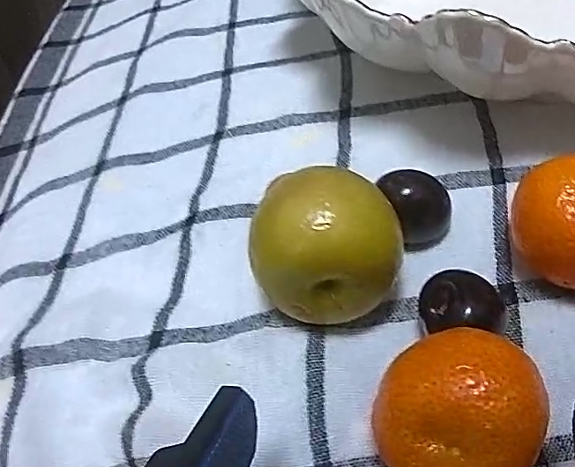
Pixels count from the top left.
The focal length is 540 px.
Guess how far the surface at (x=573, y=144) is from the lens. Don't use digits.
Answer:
Twenty centimetres.
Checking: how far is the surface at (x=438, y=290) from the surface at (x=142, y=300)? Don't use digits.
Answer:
Eleven centimetres.
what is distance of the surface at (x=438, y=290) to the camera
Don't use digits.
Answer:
Fifteen centimetres.
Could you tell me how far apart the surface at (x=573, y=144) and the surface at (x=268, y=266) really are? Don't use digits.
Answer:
Fourteen centimetres.
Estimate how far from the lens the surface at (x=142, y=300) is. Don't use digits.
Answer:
Twenty centimetres.
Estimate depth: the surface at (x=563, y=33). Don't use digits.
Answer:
Twenty-four centimetres.
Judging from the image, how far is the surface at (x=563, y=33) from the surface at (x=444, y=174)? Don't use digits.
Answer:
Twelve centimetres.
